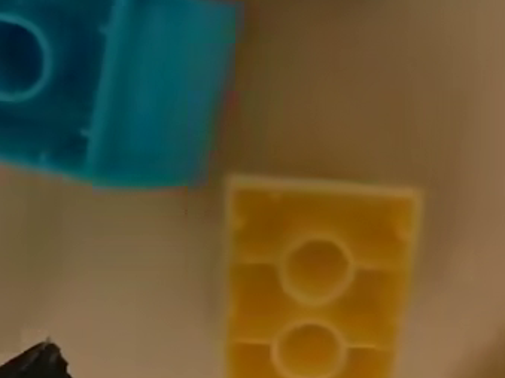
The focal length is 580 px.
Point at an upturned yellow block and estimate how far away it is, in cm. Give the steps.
Location: (316, 304)
Edges: (230, 299), (402, 308)
Apparent span = sqrt((402 - 230)^2 + (308 - 299)^2) = 172 px
Real span ≈ 3.0 cm
Depth = focal length * real span / apparent span = 580 * 3.0 / 172 = 10.1 cm
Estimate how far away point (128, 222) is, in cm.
11.8
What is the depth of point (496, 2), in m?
0.107
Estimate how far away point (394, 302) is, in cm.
10.2
